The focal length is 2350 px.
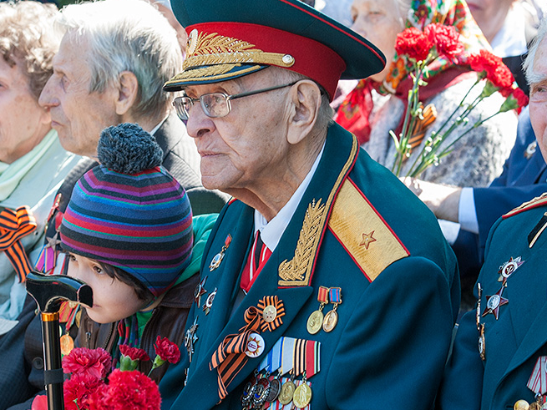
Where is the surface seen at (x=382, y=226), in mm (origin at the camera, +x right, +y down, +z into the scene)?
(254, 51, 5513)

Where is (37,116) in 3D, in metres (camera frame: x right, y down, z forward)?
(-0.87, -0.33, 8.65)

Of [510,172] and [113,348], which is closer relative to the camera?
[113,348]

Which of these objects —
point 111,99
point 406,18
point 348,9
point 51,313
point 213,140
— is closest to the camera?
point 51,313

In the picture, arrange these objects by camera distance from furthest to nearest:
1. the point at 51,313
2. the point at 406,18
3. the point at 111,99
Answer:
1. the point at 406,18
2. the point at 111,99
3. the point at 51,313

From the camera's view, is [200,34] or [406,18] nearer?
[200,34]

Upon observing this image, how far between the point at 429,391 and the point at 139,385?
107 centimetres

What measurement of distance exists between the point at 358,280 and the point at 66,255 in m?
1.84

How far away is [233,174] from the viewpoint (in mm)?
5812

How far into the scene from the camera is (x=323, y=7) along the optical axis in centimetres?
1187

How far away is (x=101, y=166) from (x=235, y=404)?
905 mm

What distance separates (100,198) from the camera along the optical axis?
6.07 meters

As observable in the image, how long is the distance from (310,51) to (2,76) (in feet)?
9.74

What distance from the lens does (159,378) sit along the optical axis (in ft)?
21.0

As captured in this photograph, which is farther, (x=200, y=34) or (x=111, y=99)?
(x=111, y=99)

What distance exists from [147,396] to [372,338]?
1.00 metres

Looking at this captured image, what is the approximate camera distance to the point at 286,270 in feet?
18.6

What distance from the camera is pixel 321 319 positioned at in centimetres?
545

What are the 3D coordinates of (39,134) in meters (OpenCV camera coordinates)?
(-0.87, -0.26, 8.74)

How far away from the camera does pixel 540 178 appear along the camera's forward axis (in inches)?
322

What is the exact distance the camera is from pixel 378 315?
5251 mm

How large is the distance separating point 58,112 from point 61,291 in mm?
2894

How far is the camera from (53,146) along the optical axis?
8723 mm
